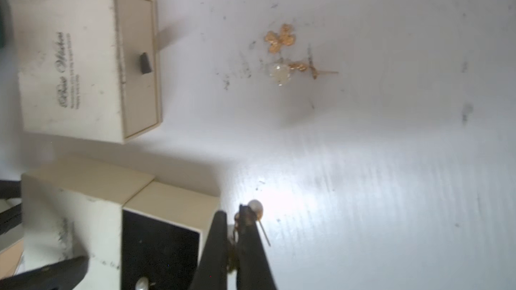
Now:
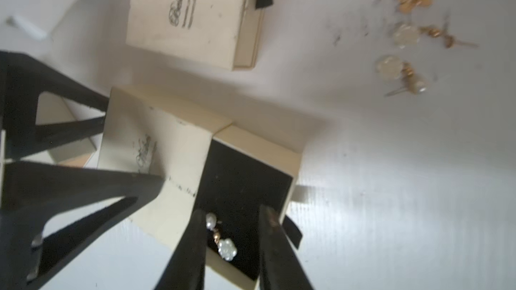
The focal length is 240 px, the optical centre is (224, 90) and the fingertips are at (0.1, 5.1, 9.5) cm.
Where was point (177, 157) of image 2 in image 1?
[96, 233]
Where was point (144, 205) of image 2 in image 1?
out of view
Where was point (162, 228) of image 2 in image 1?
out of view
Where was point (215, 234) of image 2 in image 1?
out of view
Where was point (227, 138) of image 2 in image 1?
[136, 206]
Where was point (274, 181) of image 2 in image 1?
[186, 239]
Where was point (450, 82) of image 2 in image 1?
[324, 108]
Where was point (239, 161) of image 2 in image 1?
[154, 225]
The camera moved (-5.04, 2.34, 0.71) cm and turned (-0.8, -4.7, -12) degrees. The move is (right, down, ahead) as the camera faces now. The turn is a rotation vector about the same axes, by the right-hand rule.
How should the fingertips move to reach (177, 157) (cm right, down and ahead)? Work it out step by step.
In image 1: (96, 233)
Lens distortion: small
Without the rotation = (96, 233) rotated by (0.8, 4.7, 12) degrees = (96, 196)
Disparity in x = 96 − 177 = -81 px
Pixels from centre = 96 − 224 = -128 px
Depth = (focal length × move right − pixels from centre × move ahead) ÷ disparity = (240 × (-5.04) − (-128) × 0.71) ÷ (-81) = (-1209.6 − (-90.88)) ÷ (-81) = -1118.72 ÷ (-81) = 13.8 cm
Right of the camera ≈ -2.7 cm
Down from the camera ≈ 3.6 cm
From the fingertips = (right, down, depth) − fingertips = (-2.7, 3.6, 13.8) − (0.1, 5.1, 9.5) = (-2.8, -1.5, 4.3) cm
Is that point where the fingertips would close? no
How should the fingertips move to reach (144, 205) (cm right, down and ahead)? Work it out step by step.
In image 1: out of view, so can't triangulate
Depth by eye ≈ 14.0 cm
Right of the camera ≈ -4.7 cm
Down from the camera ≈ 6.3 cm
From the fingertips = (right, down, depth) − fingertips = (-4.7, 6.3, 14.0) − (0.1, 5.1, 9.5) = (-4.8, 1.2, 4.5) cm
Is that point where the fingertips would close? no
